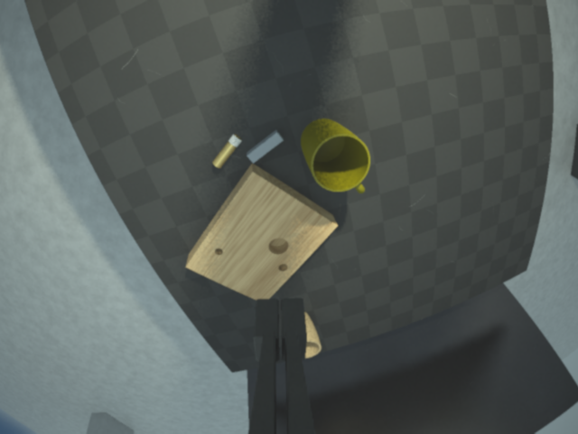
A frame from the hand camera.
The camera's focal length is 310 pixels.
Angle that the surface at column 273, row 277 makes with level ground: 0 degrees
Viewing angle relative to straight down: 31 degrees
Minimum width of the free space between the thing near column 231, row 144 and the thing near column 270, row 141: 1.7 cm
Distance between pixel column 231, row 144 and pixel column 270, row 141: 5.2 cm
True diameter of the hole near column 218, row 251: 1.3 cm
